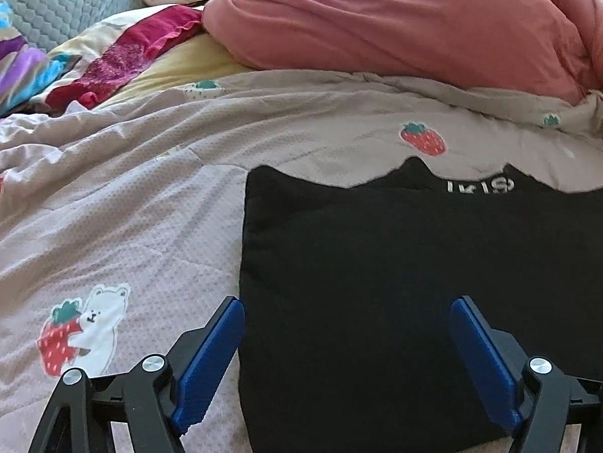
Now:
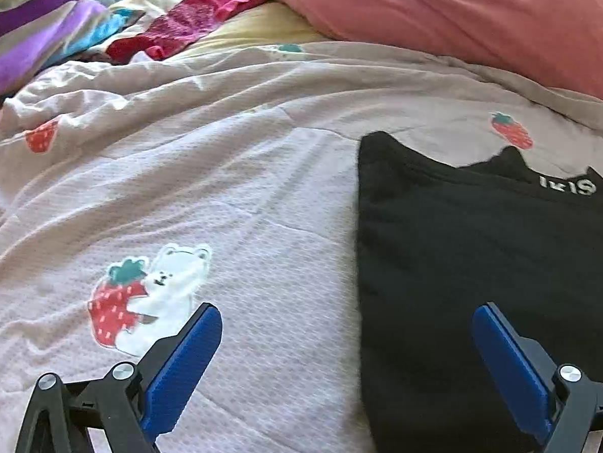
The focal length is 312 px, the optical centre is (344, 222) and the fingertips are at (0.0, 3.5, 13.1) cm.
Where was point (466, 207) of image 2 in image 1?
[353, 226]
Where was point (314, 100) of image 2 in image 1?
[221, 137]
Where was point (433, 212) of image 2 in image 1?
[316, 236]
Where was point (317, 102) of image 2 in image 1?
[223, 138]
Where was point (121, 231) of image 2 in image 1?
[59, 277]
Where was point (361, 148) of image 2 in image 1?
[247, 183]
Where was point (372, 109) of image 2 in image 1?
[276, 138]
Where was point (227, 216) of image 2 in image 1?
[142, 257]
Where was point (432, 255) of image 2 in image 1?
[310, 278]
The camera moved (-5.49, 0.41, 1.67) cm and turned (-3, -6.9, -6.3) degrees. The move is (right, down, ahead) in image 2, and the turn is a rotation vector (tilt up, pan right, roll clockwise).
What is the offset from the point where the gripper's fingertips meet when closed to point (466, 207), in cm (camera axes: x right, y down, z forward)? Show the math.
Match in image 1: (353, 226)
Lens distortion: too large to triangulate
Estimated depth ≈ 22.4 cm
Right of the camera ≈ 9.2 cm
Down from the camera ≈ -1.2 cm
Offset = (right, down, depth) - fingertips = (9.2, -1.2, 22.4) - (0.0, 3.5, 13.1) = (9.2, -4.7, 9.3) cm
Would the fingertips close on that exact spot? no
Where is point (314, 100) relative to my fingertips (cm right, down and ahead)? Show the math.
Match in image 1: (221, 137)
Lens distortion: too large to triangulate
Estimated depth ≈ 31.2 cm
Right of the camera ≈ -3.3 cm
Down from the camera ≈ -12.9 cm
Offset = (right, down, depth) - fingertips = (-3.3, -12.9, 31.2) - (0.0, 3.5, 13.1) = (-3.3, -16.4, 18.1) cm
Would the fingertips close on that exact spot? no
